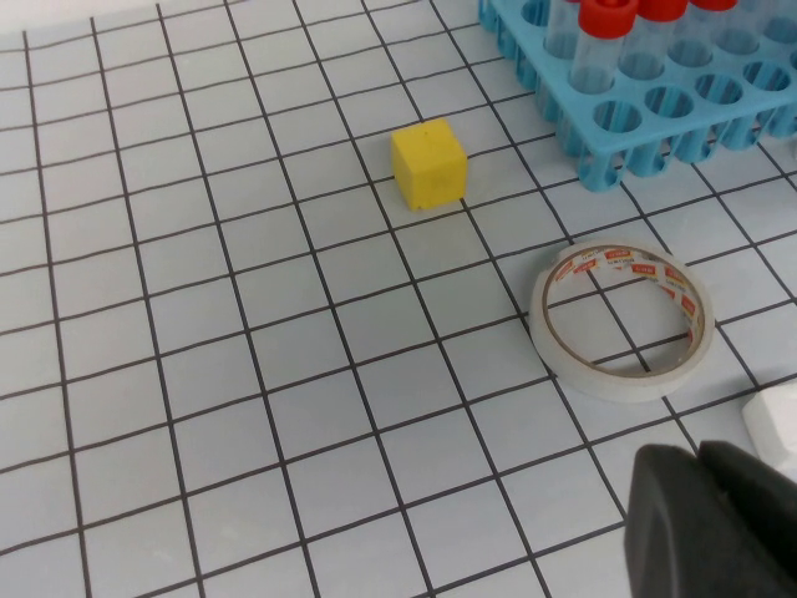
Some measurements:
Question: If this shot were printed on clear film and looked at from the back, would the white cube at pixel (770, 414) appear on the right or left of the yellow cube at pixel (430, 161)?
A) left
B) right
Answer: A

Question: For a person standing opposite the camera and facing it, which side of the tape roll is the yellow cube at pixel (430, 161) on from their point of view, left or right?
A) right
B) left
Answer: A

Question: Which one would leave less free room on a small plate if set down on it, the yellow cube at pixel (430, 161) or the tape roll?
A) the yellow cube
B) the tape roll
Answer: B

